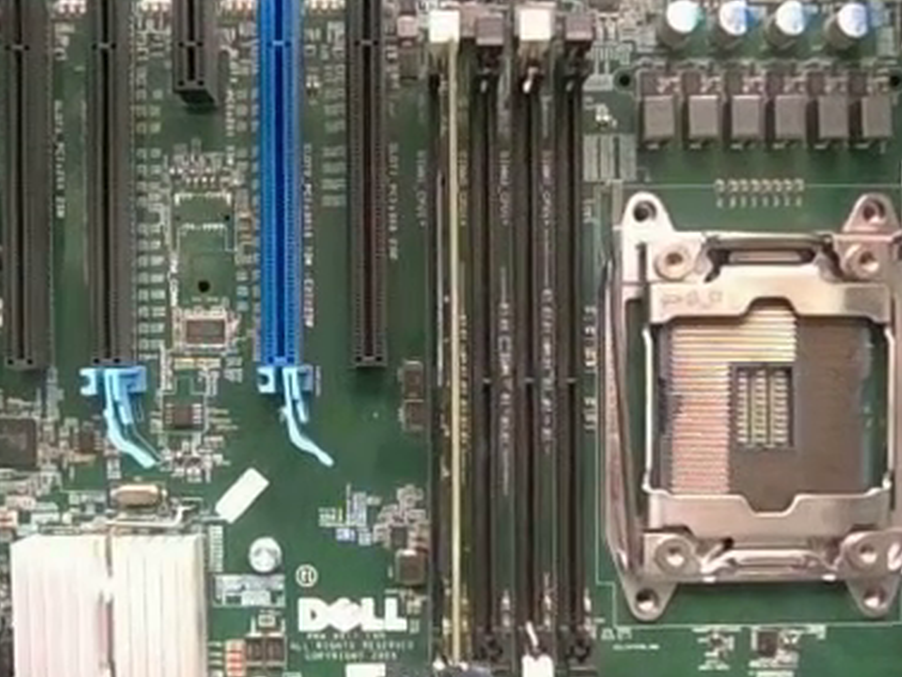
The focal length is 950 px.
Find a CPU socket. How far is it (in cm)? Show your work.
Location: (759, 352)
Opposite edges: (760, 234), (764, 583)
Span in the image = √((764 - 760)² + (583 - 234)²) = 349 px
Physical span ≈ 8.4 cm
Distance = focal length · physical span / span in the image = 950 · 8.4 / 349 = 22.9 cm
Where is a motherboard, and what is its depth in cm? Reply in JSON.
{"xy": [276, 72], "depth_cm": 22.1}
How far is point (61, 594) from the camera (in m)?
0.219
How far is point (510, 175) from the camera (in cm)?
22.7
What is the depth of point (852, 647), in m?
0.230
